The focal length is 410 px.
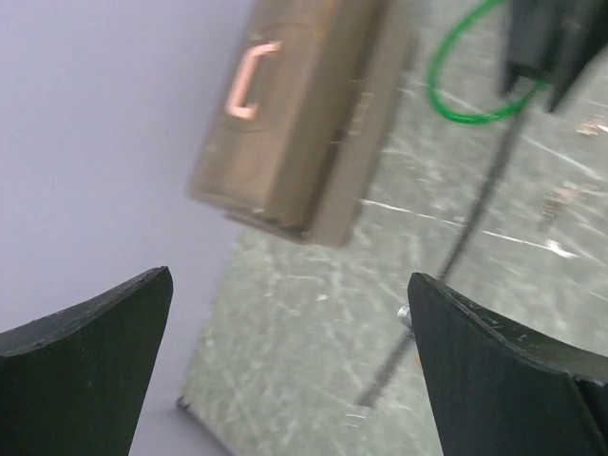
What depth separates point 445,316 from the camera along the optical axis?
108 millimetres

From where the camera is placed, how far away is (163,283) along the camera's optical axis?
142 millimetres

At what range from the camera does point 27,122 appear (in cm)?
57.8

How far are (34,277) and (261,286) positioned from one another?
1.233 feet

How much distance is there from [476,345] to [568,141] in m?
0.547

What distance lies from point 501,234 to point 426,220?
0.110 metres

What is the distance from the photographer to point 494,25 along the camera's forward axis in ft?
2.053

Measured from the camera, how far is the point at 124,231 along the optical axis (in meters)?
0.715

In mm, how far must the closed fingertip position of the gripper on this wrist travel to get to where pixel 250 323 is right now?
673

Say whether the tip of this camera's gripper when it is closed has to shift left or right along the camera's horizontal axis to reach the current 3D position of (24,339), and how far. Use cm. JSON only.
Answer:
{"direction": "left", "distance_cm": 5.2}

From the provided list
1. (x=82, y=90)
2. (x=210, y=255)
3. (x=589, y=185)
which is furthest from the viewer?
(x=210, y=255)

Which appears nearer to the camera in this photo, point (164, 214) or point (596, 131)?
point (596, 131)

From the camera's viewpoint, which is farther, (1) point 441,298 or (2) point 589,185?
(2) point 589,185

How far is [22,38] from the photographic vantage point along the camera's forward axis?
0.550 metres

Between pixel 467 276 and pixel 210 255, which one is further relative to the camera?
pixel 210 255

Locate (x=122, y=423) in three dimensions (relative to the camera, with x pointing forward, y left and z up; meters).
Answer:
(0.110, 0.049, -0.053)

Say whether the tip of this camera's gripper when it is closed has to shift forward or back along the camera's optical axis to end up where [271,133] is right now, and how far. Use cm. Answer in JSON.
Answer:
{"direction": "forward", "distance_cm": 42.4}

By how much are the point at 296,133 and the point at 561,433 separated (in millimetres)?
533

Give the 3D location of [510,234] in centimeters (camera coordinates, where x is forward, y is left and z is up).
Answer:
(54.1, -27.5, -0.8)

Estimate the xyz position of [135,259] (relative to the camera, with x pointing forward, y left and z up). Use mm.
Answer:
(744, 306, -58)

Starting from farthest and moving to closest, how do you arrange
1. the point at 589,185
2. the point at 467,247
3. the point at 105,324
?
the point at 467,247 → the point at 589,185 → the point at 105,324

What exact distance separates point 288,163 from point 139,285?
0.460 meters

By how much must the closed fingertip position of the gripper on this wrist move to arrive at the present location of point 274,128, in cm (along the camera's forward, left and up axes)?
(42.3, 3.6, 15.6)

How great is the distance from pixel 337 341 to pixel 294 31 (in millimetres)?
478

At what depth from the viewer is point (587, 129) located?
20.18 inches

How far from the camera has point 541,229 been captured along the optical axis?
51.8 centimetres

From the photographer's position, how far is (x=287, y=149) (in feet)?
1.838
